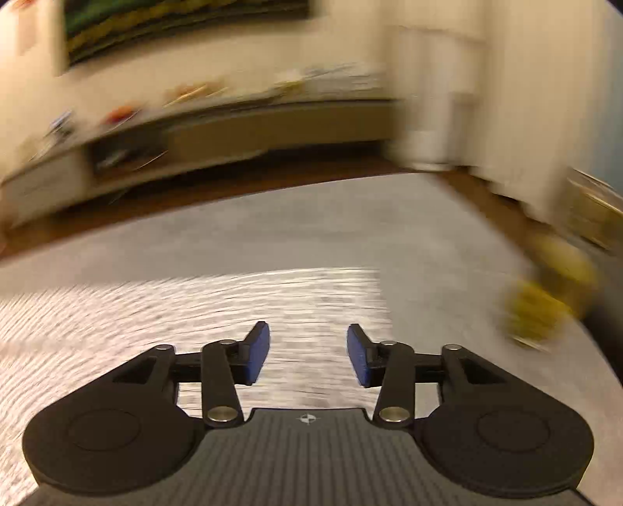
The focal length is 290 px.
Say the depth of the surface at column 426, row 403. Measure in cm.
It's roughly 18 cm from the lens.
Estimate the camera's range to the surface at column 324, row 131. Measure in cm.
134 cm.
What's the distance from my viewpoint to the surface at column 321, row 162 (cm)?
Depth: 151 cm.
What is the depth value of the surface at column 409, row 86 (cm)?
It's 128 cm away.
